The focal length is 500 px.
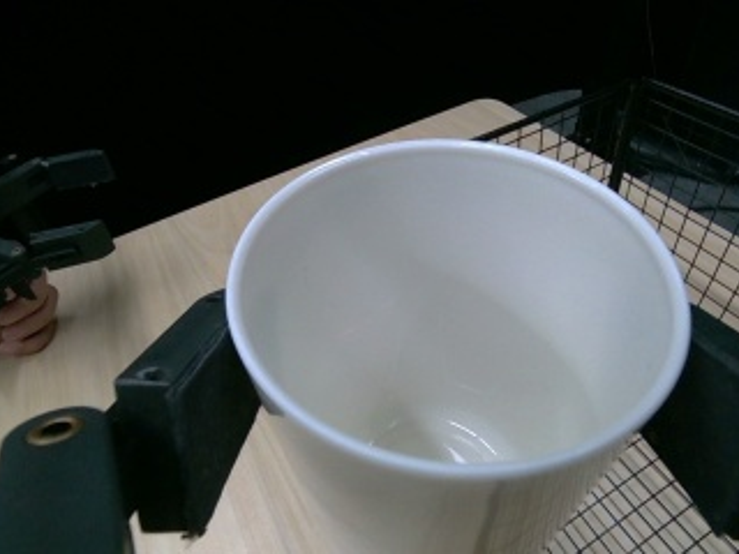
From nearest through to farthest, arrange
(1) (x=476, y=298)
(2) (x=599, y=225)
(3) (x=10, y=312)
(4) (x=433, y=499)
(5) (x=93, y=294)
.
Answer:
(4) (x=433, y=499) → (2) (x=599, y=225) → (1) (x=476, y=298) → (3) (x=10, y=312) → (5) (x=93, y=294)

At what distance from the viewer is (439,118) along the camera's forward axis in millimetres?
569

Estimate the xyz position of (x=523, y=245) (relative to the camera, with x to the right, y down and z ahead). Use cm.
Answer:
(2.9, -0.6, 9.2)

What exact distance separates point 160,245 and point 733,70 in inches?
59.88

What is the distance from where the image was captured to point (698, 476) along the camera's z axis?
0.068 metres

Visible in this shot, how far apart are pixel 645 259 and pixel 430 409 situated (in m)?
0.079

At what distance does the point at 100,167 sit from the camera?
386 millimetres

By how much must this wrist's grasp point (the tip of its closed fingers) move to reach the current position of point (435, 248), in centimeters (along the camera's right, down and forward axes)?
(0.0, -1.2, -1.1)

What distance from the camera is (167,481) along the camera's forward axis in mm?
66

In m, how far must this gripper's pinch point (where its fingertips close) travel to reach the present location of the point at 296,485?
0.221

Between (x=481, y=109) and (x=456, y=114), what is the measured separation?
1.19 inches

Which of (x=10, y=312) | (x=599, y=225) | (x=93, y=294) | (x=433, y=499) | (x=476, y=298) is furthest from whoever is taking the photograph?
(x=93, y=294)

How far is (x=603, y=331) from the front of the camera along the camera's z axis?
0.278 ft

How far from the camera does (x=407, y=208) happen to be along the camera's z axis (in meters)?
0.094

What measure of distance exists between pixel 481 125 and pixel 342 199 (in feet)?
1.634

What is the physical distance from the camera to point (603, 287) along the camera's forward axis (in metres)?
0.082

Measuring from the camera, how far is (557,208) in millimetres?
83

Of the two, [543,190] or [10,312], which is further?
[10,312]

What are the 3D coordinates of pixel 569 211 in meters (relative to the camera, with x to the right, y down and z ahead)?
(0.033, -0.011, 0.082)

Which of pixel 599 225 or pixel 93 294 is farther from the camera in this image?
pixel 93 294

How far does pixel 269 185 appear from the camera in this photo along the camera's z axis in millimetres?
517

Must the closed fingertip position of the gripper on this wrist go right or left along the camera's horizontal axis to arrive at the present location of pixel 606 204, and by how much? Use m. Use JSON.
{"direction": "right", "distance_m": 0.023}

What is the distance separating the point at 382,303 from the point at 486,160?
1.56 inches

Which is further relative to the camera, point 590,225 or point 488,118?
point 488,118

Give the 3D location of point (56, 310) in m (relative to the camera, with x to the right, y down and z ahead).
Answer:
(-0.260, 0.028, 0.426)

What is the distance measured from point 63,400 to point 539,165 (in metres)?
0.383

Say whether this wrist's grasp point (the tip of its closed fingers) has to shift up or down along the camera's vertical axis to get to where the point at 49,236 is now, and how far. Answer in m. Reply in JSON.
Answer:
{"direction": "up", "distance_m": 0.031}
